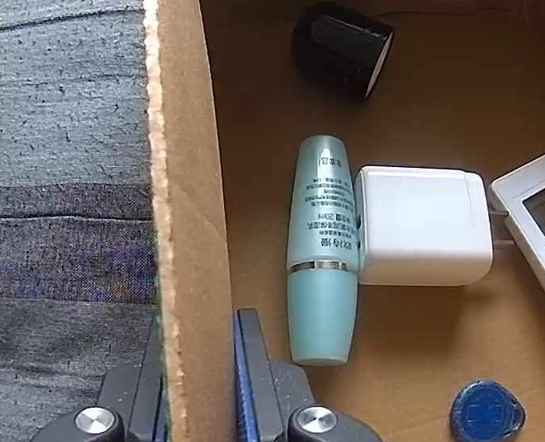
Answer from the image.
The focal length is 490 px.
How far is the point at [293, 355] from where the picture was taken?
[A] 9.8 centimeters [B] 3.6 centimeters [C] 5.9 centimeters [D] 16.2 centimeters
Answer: D
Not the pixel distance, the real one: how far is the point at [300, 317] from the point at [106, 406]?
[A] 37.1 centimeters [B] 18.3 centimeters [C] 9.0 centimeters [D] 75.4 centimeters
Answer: C
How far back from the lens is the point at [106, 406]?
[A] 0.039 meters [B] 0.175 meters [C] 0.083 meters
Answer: C
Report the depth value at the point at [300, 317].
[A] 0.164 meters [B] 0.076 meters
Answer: A
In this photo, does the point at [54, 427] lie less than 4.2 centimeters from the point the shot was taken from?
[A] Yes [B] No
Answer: B
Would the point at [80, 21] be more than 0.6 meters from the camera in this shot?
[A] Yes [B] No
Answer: B
